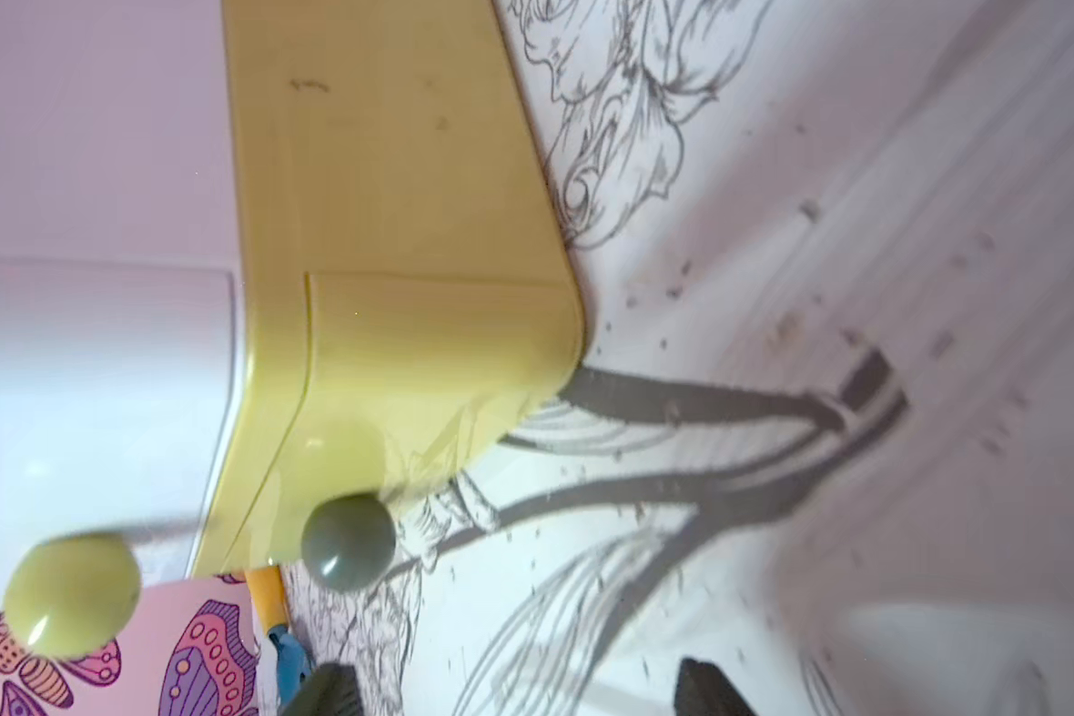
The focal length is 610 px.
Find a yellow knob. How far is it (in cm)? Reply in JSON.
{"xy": [67, 591], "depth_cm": 15.0}
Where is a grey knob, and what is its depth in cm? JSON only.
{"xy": [345, 541], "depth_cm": 17.9}
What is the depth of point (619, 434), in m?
0.137
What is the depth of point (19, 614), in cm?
14.8
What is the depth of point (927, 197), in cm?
8.3
